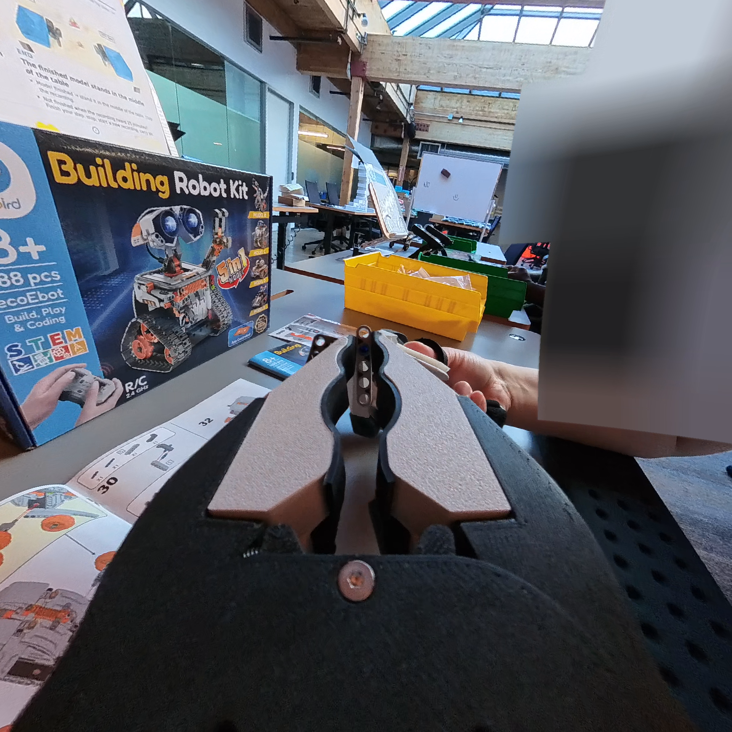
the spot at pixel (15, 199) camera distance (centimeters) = 19.5
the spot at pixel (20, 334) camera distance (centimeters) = 21.7
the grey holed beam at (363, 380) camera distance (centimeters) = 14.5
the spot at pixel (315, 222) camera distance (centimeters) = 461.0
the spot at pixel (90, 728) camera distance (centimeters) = 3.7
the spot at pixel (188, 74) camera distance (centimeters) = 402.8
